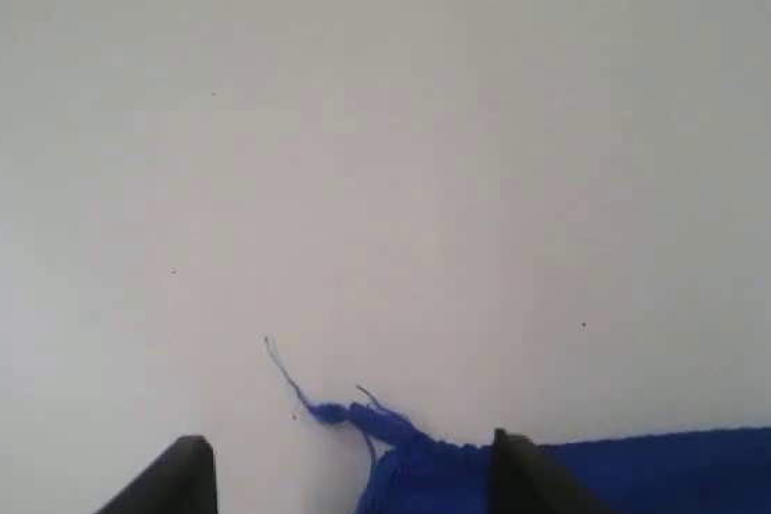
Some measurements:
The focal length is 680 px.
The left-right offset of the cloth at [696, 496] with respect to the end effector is 3.3 inches to the right.
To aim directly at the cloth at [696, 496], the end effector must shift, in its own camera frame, down.
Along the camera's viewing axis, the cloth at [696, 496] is 6.6 inches out.
